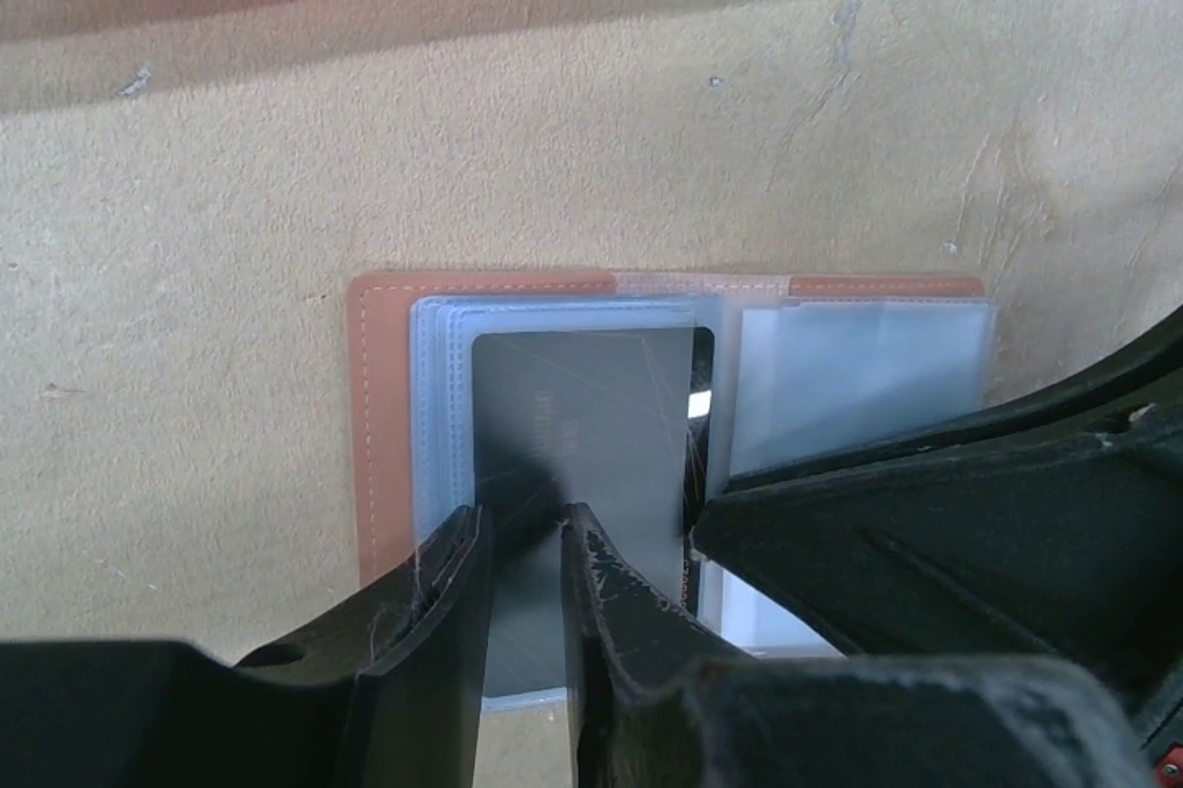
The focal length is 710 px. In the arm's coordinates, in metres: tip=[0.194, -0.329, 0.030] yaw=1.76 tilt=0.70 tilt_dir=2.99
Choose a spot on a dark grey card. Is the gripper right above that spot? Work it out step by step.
Dark grey card: pixel (580, 412)
Going straight down, the gripper lands at: (511, 499)
Offset right in the image ≈ 0.015 m
Offset up in the image ≈ 0.020 m
Image right, in the arm's axes = (cos(yaw), sin(yaw)) = (cos(1.76), sin(1.76)) = (-0.188, 0.982)
Image up, in the arm's axes = (-sin(yaw), cos(yaw)) = (-0.982, -0.188)
Move = offset right × image right + offset up × image up = 0.015 × (-0.188, 0.982) + 0.020 × (-0.982, -0.188) = (-0.022, 0.011) m
New position = tip + move = (0.194, -0.329) + (-0.022, 0.011) = (0.172, -0.318) m
Distance to move = √((-0.022)² + 0.011²) = 0.025 m
Lined up (within 0.02 m)? 0.025 ≥ 0.02, so no
